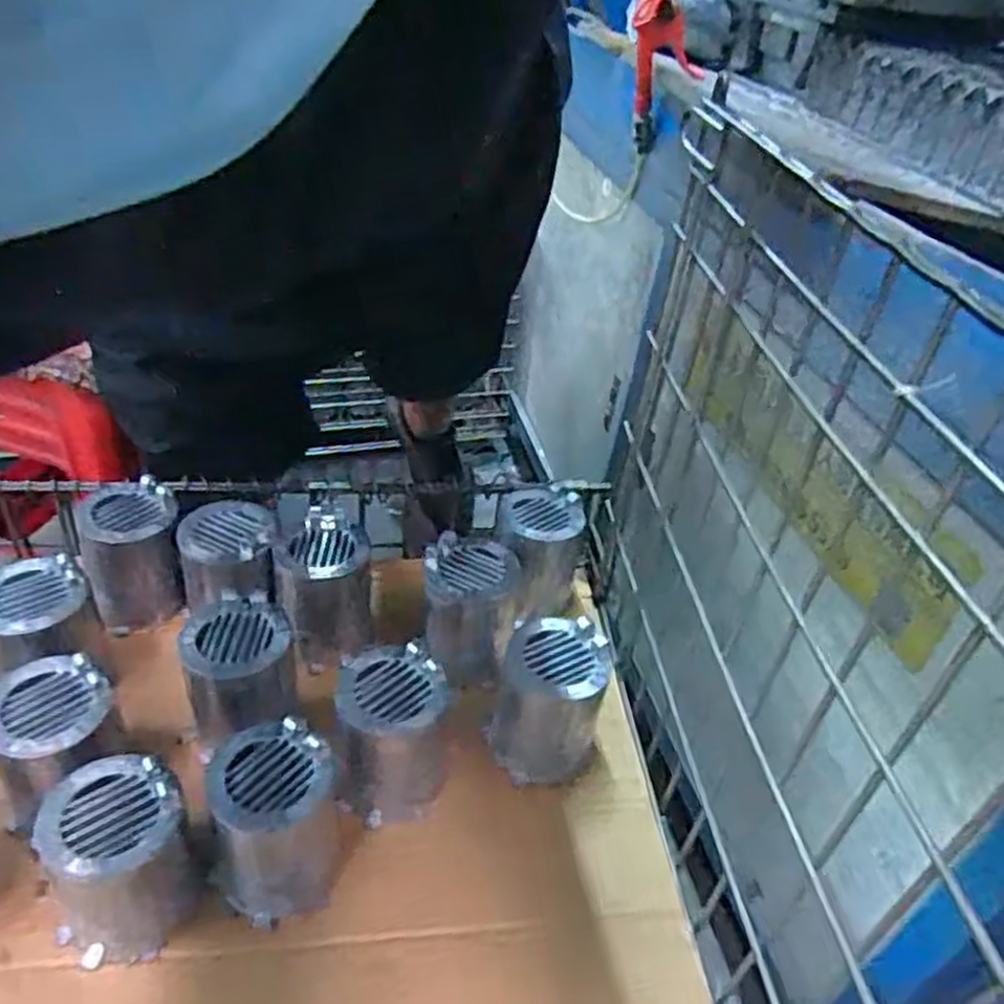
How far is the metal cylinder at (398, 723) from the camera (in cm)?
64.9
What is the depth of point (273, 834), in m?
0.536
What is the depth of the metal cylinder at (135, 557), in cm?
77.3
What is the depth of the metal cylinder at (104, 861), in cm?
54.7
